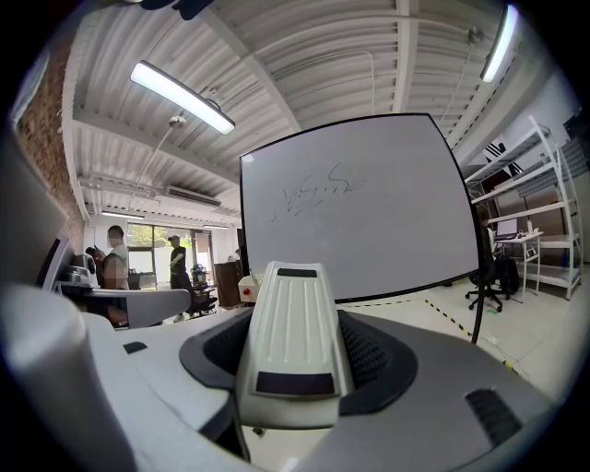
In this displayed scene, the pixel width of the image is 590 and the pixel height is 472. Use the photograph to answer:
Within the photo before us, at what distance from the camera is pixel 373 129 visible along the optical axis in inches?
22.20

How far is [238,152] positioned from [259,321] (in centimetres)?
278.5

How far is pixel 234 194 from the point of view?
342.7 cm

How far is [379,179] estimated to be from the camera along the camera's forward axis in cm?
54.8

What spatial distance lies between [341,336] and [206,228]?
511.7cm

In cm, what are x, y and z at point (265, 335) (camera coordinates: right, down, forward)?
(-1.7, 5.4, 6.7)

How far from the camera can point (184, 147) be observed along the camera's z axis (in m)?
1.63

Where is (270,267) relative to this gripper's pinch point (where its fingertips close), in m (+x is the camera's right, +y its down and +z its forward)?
(-0.014, -0.029, 0.004)

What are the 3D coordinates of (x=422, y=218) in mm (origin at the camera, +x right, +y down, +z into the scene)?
(549, -83, 480)

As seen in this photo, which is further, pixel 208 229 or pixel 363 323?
pixel 208 229

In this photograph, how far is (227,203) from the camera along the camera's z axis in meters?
3.76

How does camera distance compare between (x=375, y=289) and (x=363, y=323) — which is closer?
(x=363, y=323)

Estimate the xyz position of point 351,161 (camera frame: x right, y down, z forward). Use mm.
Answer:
(264, -365, 591)

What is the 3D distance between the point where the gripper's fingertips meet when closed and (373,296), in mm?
564

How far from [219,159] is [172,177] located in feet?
3.61

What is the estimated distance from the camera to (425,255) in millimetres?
466

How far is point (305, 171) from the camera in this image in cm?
65.4

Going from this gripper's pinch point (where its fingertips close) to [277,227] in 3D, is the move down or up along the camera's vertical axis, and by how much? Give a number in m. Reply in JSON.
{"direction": "up", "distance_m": 0.106}

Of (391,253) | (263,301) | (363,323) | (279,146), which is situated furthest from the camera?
(279,146)

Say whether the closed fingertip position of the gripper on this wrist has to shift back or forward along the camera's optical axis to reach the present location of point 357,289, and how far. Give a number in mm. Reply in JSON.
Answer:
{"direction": "forward", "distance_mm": 436}

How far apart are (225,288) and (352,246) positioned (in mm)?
2725

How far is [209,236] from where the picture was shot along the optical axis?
4247mm

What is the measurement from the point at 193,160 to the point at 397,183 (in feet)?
9.06

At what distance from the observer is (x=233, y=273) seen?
267.7 cm

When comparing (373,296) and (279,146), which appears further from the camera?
(279,146)

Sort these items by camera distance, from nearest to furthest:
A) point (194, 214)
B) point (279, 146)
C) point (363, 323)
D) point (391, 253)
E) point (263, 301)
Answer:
point (363, 323) < point (263, 301) < point (391, 253) < point (279, 146) < point (194, 214)

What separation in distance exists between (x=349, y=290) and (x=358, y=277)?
66 mm
